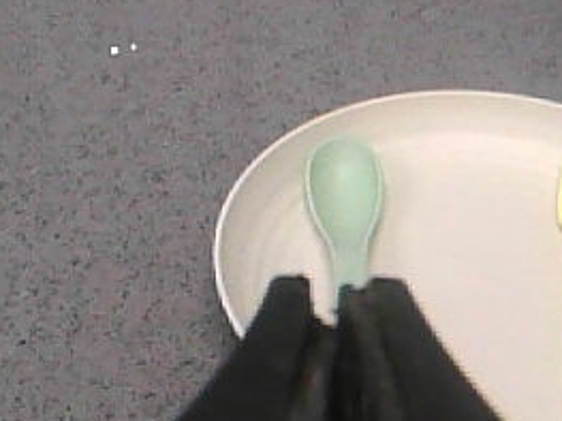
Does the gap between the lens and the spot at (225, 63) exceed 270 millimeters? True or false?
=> true
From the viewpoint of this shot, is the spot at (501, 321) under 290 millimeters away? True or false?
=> false
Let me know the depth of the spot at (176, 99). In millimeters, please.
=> 572 millimeters
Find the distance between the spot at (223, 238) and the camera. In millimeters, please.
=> 432 millimeters
